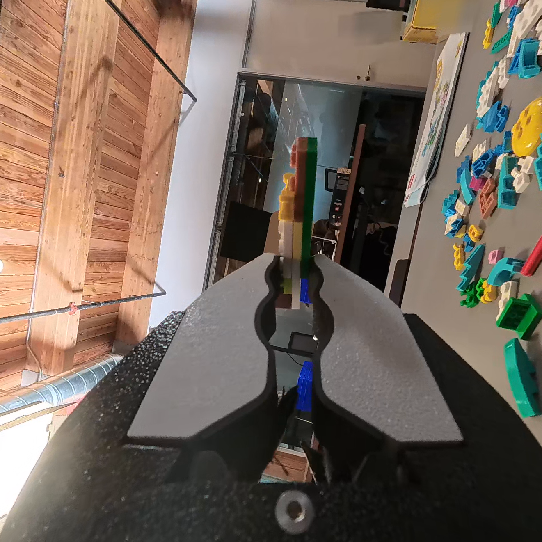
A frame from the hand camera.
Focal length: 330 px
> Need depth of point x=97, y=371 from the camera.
~115.3 in
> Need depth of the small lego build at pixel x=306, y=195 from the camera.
~4.3 in
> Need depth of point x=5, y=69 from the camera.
~102.3 in
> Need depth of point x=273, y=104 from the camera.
~159.8 in
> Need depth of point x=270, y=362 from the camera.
~3.1 in
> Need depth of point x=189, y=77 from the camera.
~165.5 in
